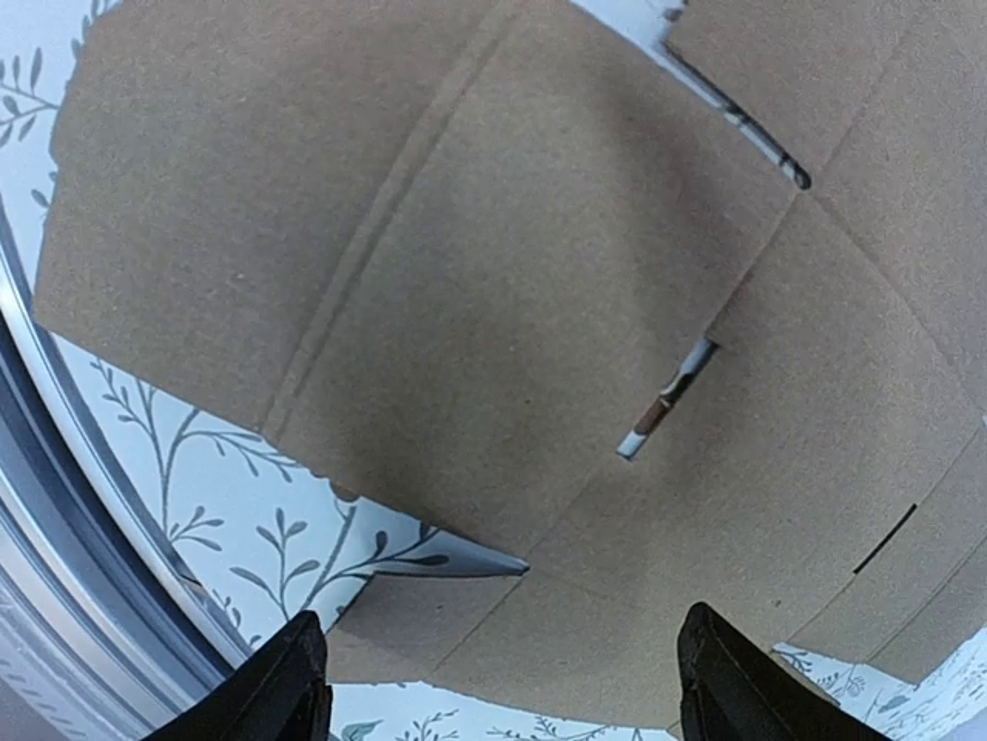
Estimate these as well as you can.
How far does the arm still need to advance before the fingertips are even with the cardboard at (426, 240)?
2.5 centimeters
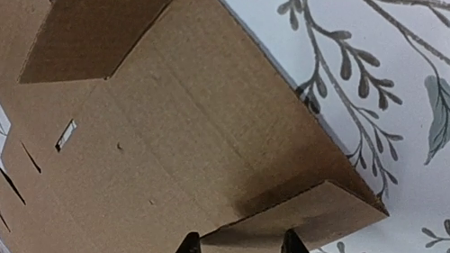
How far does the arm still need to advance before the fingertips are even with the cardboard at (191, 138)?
2.8 centimeters
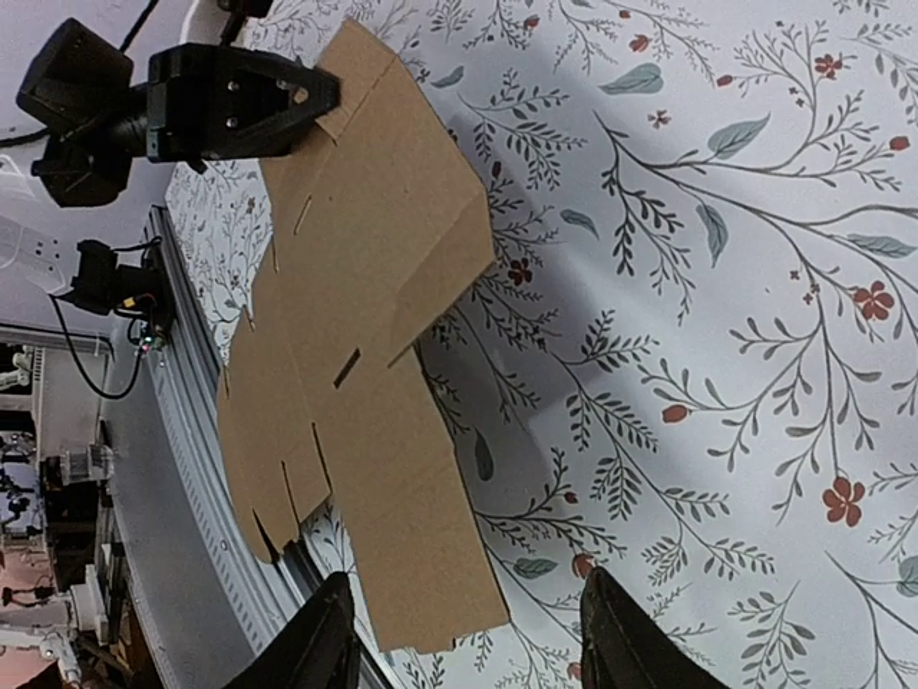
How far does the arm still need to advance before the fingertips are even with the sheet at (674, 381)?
10.0 centimeters
